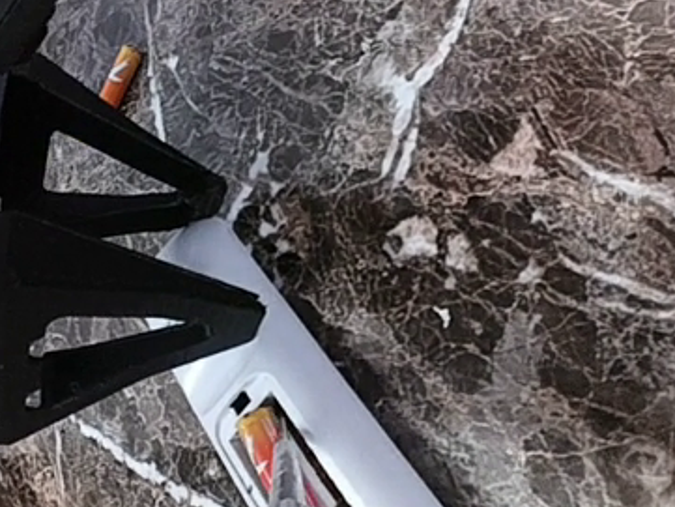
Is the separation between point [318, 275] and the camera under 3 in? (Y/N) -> N
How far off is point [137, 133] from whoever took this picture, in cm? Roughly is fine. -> around 18 cm
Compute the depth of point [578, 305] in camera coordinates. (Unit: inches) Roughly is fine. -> around 5 in
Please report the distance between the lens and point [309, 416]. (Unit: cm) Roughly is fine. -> around 16 cm
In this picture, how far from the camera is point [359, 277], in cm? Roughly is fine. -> around 18 cm
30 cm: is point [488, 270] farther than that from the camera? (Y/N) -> N
